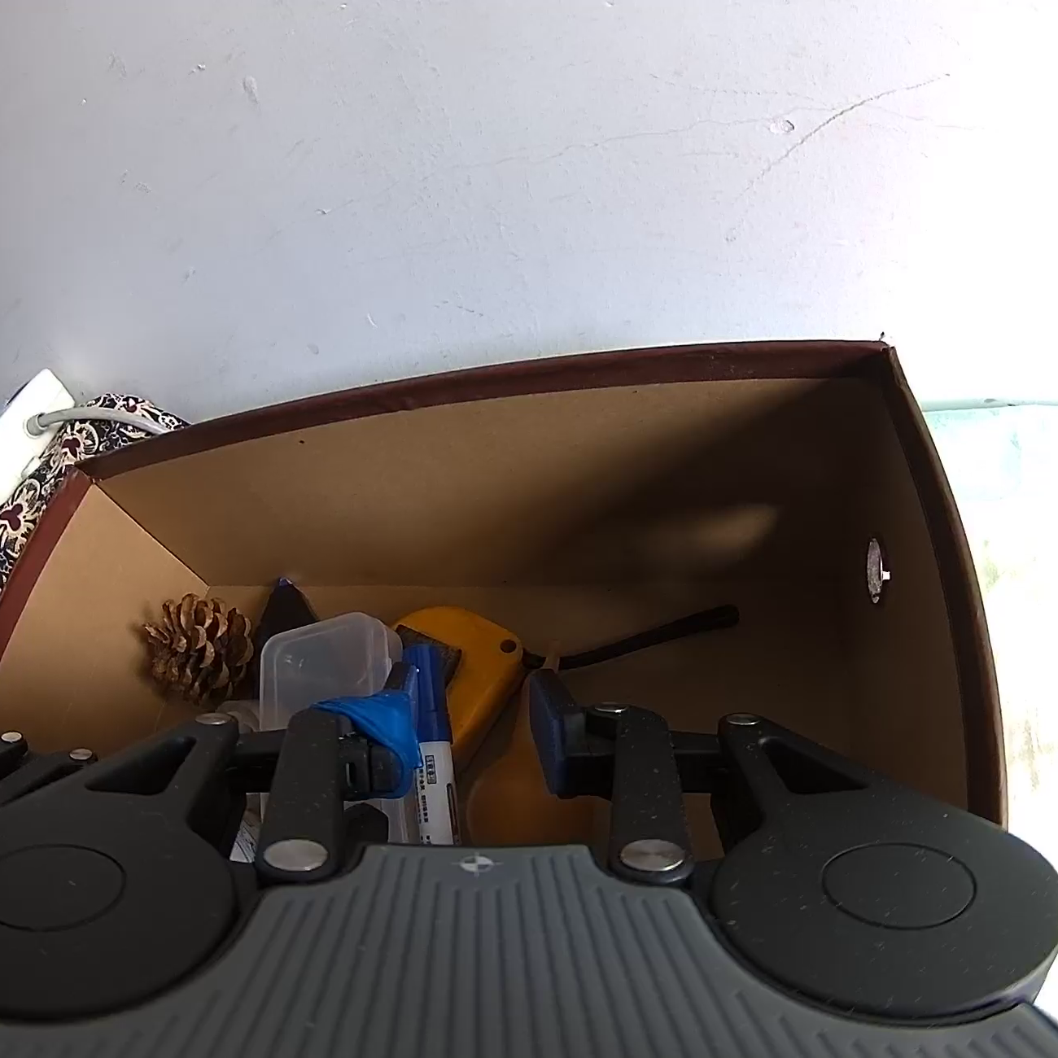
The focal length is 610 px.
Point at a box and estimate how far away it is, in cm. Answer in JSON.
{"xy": [479, 490], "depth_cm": 21.0}
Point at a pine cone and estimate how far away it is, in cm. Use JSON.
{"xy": [197, 653], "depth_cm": 24.8}
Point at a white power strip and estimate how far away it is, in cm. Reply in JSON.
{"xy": [17, 439], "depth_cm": 25.9}
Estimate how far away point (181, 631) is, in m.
0.253
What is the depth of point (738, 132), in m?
0.144
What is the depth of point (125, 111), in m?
0.171
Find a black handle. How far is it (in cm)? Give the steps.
Location: (646, 636)
Edge pixels: (558, 662), (739, 613)
Apparent span = √((739 − 558)² + (662 − 613)²) = 188 px
Real span ≈ 7.0 cm
Depth = focal length × real span / apparent span = 610 × 7.0 / 188 = 22.7 cm
